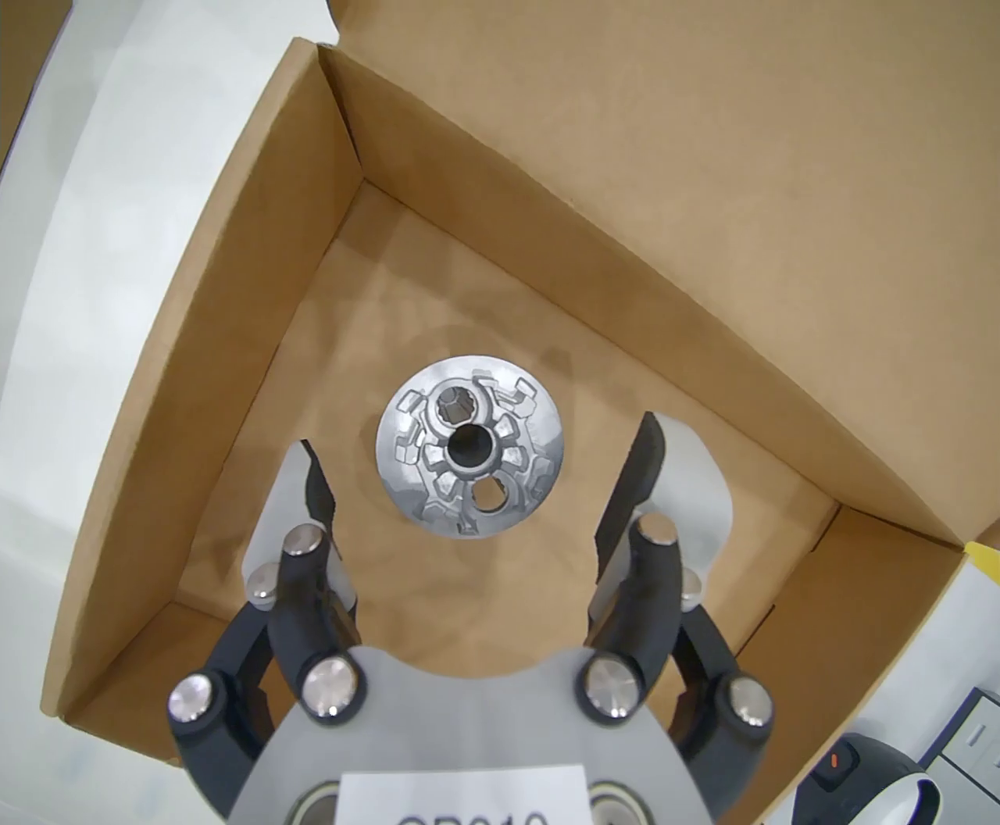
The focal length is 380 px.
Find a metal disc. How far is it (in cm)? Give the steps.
Location: (469, 447)
Edges: (376, 446), (562, 446)
Size in the image = 562 - 376 = 186 px
Actual size: about 5.5 cm
Depth = focal length * actual size / size in the image = 380 * 5.5 / 186 = 11.2 cm
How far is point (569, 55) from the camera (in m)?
0.07
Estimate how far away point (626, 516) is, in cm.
8.8
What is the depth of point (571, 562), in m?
0.19
